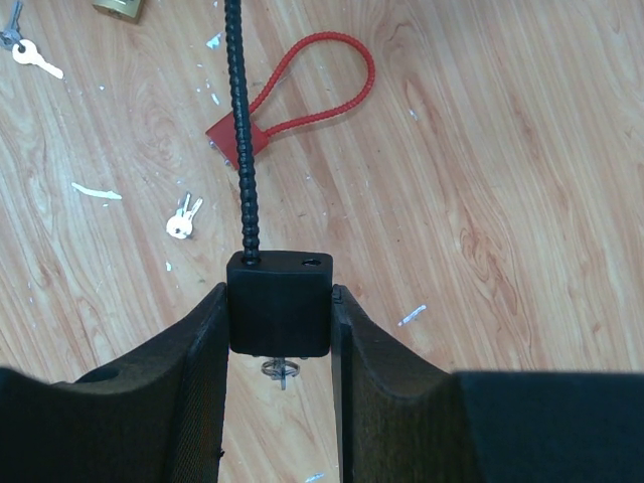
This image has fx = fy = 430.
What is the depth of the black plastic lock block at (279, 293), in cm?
13.9
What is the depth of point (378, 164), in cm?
33.4
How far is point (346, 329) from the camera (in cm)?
10.3
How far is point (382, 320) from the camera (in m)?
0.334
